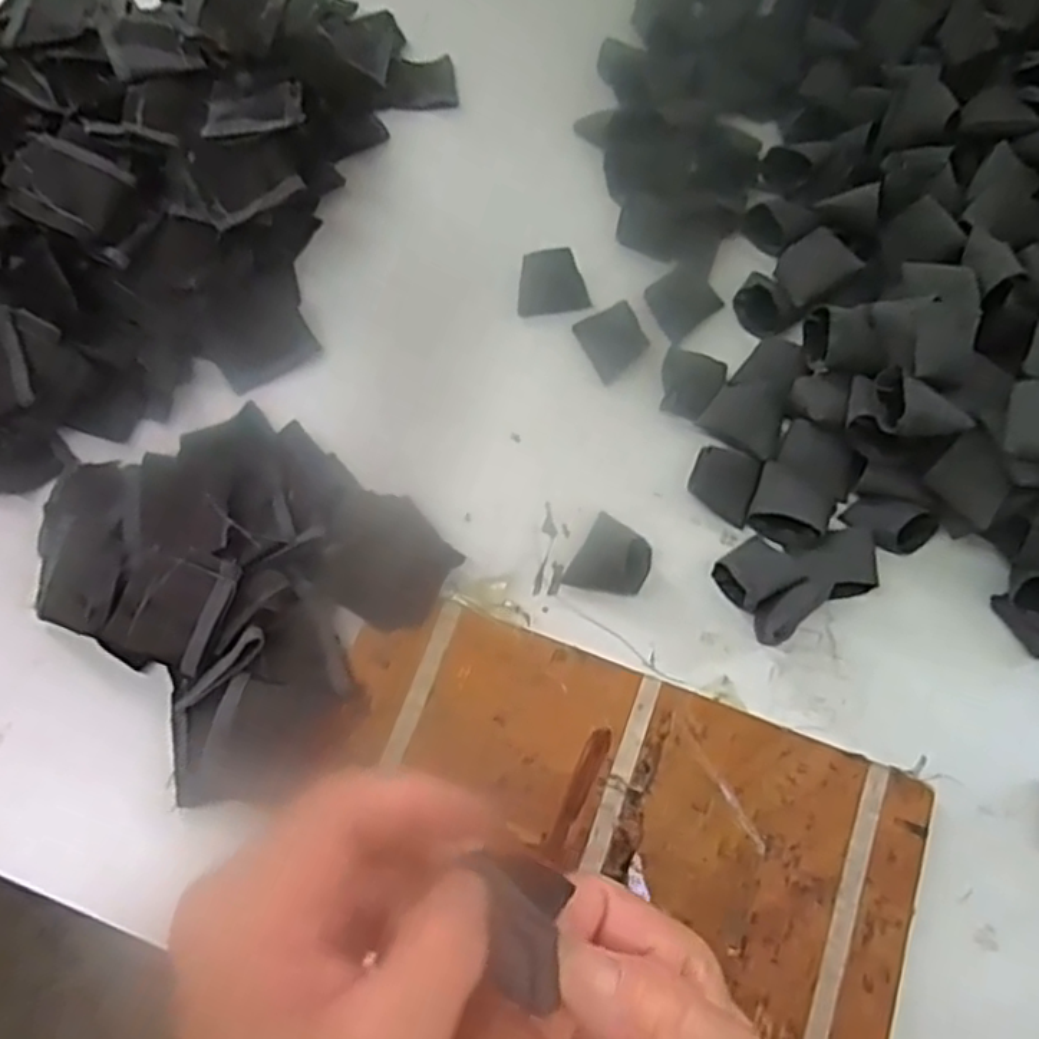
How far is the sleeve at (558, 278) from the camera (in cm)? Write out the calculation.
Opposite edges: (517, 301), (591, 301)
Actual size ≈ 4.4 cm
Size in the image = 591 - 517 = 74 px
Focal length ≈ 860 px
Depth = focal length × actual size / size in the image = 860 × 4.4 / 74 = 51.1 cm
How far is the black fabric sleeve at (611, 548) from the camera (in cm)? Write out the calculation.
Opposite edges: (608, 514), (565, 585)
Actual size ≈ 4.2 cm
Size in the image = √((608 - 565)² + (585 - 514)²) = 83 px
Depth = focal length × actual size / size in the image = 860 × 4.2 / 83 = 43.5 cm
